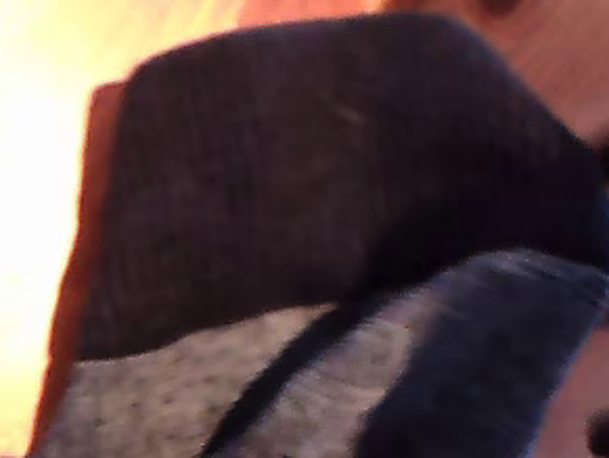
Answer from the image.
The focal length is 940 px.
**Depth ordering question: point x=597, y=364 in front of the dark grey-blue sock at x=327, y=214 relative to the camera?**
no

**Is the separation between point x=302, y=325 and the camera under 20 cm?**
yes

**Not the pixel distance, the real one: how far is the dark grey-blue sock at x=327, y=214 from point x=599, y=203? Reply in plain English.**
The straight-line distance between the dark grey-blue sock at x=327, y=214 and point x=599, y=203 is 35 mm.

